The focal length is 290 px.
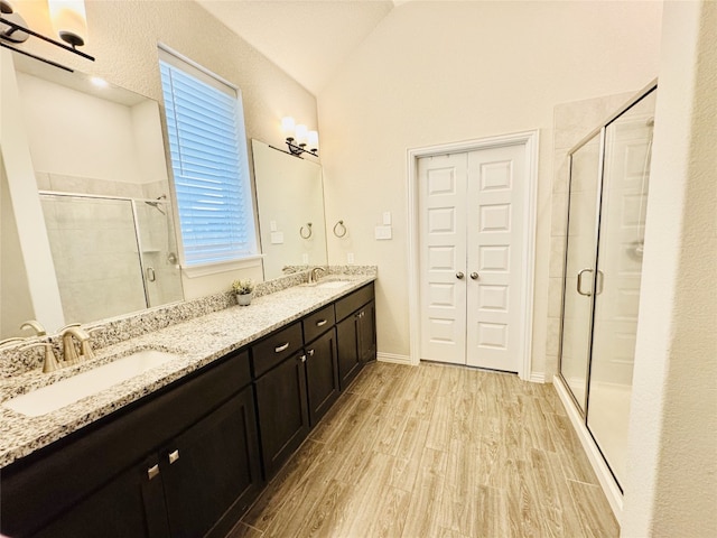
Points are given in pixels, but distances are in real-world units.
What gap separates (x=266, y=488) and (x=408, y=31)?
3.46 metres

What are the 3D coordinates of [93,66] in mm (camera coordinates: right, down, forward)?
(-1195, -912, 1330)

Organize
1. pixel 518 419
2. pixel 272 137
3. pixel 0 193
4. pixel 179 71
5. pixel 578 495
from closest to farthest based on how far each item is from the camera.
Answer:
pixel 0 193 → pixel 578 495 → pixel 179 71 → pixel 518 419 → pixel 272 137

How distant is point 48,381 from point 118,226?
0.71 metres

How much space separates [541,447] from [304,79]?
3.38m

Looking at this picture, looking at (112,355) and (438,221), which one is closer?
(112,355)

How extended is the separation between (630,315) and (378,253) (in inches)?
77.2

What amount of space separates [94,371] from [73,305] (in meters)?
0.31

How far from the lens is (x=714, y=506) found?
2.65ft

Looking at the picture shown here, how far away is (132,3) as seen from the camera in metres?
1.46

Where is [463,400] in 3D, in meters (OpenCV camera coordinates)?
(0.83, 1.04, 2.33)

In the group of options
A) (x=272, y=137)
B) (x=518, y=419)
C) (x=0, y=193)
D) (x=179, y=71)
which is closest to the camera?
(x=0, y=193)

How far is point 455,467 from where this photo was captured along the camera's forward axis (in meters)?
1.68

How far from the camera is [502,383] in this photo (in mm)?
2541

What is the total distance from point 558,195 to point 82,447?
2952 mm

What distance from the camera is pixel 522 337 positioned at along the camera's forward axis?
8.41 ft

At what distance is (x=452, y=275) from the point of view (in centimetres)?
279

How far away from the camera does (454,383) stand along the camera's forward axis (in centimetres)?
259

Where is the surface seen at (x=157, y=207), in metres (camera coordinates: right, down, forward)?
(-1.09, -0.33, 1.59)

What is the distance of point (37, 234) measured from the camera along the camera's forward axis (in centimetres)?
116

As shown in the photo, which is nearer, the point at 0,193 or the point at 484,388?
the point at 0,193

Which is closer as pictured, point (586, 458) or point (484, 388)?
point (586, 458)

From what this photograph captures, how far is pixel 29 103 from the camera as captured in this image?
3.76 ft
